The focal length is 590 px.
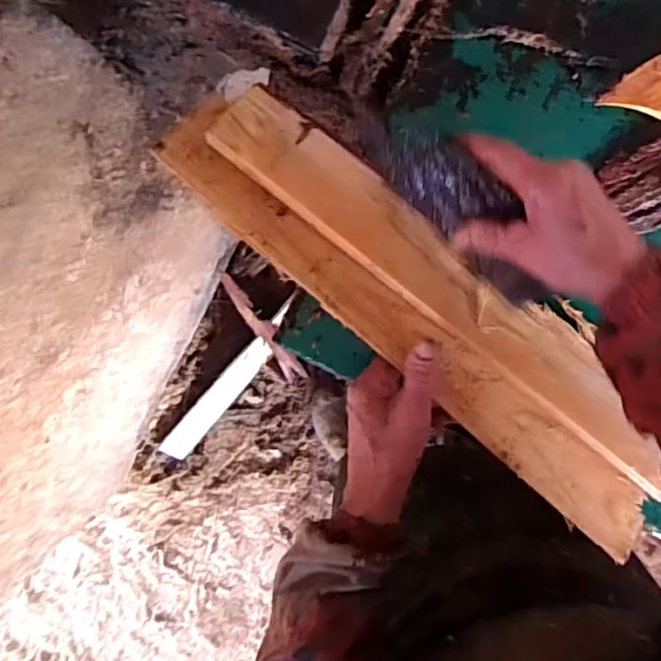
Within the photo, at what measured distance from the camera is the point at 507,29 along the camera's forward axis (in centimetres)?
45.2

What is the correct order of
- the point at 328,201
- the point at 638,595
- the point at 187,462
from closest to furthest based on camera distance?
the point at 328,201 < the point at 638,595 < the point at 187,462

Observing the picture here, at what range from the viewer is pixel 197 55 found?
0.53m

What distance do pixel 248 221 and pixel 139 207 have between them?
11.25 inches

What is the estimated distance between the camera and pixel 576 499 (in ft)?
1.54

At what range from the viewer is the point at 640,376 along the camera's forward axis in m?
0.36

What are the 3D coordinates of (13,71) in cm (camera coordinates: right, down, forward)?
(-19.8, -16.8, 40.5)

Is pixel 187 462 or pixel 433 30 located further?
pixel 187 462

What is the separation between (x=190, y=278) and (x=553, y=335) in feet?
2.39

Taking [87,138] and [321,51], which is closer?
[321,51]

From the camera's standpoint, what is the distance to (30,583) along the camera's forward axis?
1.37 metres

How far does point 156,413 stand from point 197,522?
27.1 centimetres

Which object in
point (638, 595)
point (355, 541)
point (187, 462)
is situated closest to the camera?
point (355, 541)

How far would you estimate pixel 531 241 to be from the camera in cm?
35.5

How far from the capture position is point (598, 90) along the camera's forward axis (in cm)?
45.4

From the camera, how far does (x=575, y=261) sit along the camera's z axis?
0.34 m

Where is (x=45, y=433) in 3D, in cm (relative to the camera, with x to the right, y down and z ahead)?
(-32.2, 11.5, 77.7)

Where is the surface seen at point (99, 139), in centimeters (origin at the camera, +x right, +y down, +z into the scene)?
(-19.5, -16.9, 54.2)

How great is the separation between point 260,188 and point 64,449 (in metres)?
0.55

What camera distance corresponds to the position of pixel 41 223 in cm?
53.0

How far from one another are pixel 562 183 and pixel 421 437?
0.689 ft

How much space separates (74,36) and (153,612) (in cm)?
125.0

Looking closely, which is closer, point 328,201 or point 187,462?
point 328,201
